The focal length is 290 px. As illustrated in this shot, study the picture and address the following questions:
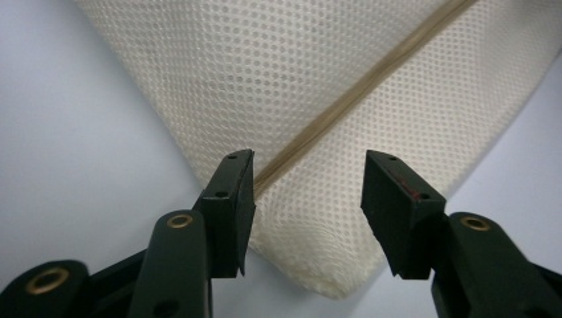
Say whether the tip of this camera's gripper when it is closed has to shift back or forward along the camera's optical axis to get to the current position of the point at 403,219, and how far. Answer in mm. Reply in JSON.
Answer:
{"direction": "back", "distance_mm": 37}

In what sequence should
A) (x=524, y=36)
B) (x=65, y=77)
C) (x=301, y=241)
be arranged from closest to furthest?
(x=301, y=241) < (x=65, y=77) < (x=524, y=36)

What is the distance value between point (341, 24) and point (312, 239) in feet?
0.339

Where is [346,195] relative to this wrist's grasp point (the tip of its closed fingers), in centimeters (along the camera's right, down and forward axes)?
(2.3, 1.2, 3.2)

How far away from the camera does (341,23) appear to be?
140 millimetres

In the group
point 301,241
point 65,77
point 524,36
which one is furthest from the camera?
point 524,36

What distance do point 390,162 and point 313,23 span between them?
0.079 metres

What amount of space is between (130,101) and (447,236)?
0.170 m

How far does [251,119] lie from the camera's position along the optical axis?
0.417ft

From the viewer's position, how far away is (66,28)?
0.583ft

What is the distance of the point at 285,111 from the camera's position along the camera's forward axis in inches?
5.27

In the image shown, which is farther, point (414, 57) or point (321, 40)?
point (414, 57)

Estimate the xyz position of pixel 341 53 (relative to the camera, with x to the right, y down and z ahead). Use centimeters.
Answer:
(3.2, -5.4, 14.7)

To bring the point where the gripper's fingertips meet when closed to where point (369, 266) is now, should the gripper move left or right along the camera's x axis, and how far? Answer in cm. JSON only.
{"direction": "right", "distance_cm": 3.4}

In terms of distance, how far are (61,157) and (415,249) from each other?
0.553 ft

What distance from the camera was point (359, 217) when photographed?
0.140 m

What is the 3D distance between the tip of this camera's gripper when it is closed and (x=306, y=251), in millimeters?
38

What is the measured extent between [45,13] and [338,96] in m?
0.188

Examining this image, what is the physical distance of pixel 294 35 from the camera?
0.431 feet

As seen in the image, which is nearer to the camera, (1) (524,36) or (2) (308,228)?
(2) (308,228)

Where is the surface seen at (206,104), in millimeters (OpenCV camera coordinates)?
(-33, -25, 129)

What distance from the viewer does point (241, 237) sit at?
77mm

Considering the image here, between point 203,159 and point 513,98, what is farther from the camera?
point 513,98

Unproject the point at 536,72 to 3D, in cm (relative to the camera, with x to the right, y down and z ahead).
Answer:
(19.4, -6.5, 21.6)

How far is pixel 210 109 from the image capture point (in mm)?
128

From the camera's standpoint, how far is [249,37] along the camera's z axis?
115mm

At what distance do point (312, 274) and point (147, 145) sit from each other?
111 millimetres
